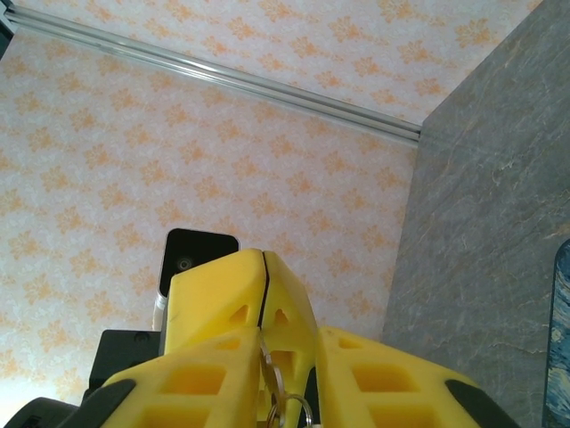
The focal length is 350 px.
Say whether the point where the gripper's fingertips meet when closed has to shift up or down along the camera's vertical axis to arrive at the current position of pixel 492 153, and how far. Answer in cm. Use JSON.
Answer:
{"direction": "up", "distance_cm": 10.8}

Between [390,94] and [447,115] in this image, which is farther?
[390,94]

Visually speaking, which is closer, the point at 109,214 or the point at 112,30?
the point at 109,214

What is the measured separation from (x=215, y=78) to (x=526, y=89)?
0.602m

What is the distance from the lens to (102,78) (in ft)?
2.532

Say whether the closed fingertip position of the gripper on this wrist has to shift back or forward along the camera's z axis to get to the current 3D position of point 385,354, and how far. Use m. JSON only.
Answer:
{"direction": "back", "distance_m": 0.019}

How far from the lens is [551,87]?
0.366m

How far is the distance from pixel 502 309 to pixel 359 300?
0.385 metres

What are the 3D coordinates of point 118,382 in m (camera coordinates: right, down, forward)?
(-0.032, 0.032, 0.064)

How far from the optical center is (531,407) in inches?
11.07

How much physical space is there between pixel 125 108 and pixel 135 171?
0.493 ft

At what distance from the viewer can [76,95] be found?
757 millimetres

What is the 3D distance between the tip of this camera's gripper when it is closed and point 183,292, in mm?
40

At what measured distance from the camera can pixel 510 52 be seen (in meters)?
0.468

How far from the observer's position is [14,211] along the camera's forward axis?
0.693 meters

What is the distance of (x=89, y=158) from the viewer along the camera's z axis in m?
0.731

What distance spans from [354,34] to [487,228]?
1.276ft

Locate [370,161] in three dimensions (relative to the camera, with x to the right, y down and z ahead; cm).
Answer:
(18.6, -11.1, 78.7)

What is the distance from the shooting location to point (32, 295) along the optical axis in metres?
0.664

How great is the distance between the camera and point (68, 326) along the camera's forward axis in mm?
657

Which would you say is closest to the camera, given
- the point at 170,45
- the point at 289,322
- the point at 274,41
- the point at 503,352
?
the point at 289,322

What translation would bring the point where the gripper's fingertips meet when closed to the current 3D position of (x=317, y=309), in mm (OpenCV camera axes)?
(58, 165, 611)

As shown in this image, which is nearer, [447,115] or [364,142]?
[447,115]

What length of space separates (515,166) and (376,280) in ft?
1.301

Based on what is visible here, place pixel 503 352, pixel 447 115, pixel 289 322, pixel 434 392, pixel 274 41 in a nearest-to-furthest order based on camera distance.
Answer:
pixel 434 392 → pixel 289 322 → pixel 503 352 → pixel 447 115 → pixel 274 41

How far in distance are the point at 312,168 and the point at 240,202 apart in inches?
6.87

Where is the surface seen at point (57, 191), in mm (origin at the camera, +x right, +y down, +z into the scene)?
(-476, -41, 710)
